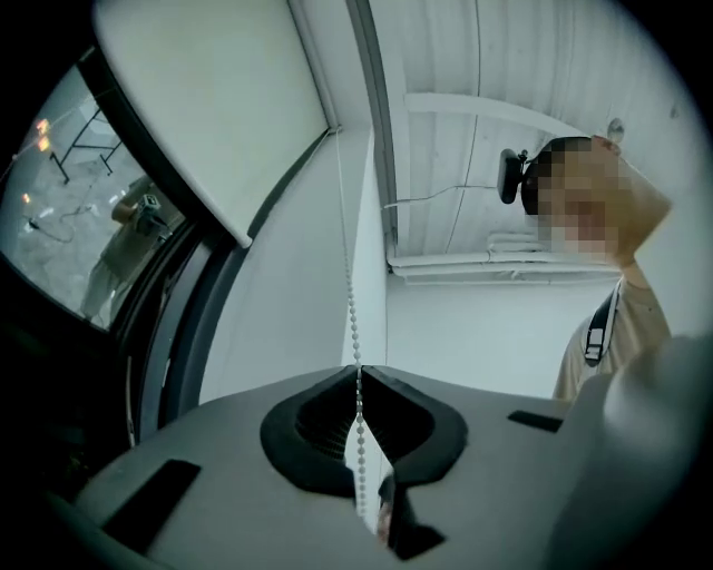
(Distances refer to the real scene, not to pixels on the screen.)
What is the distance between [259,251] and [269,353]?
8.60 inches

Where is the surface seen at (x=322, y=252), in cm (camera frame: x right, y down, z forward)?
(-5.7, -5.1, 26.8)

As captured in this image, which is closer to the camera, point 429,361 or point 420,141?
point 420,141

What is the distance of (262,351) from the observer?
205 millimetres

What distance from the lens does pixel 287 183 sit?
0.45m

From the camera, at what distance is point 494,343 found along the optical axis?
4.677ft

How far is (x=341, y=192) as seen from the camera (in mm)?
351

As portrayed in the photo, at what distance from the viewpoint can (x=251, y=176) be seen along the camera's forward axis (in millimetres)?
315

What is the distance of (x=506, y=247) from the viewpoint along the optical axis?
137.5 centimetres

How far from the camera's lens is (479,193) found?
3.907 ft

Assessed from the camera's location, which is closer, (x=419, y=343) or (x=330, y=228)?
(x=330, y=228)

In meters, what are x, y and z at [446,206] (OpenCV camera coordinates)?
(0.826, -0.720, 1.389)

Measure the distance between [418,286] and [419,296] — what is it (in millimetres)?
130

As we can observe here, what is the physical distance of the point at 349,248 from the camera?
260 millimetres

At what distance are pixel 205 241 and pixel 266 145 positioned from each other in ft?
0.99

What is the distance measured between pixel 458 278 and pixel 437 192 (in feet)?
3.27

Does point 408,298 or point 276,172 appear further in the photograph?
point 408,298

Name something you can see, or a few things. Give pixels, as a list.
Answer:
- bead chain [351,302]
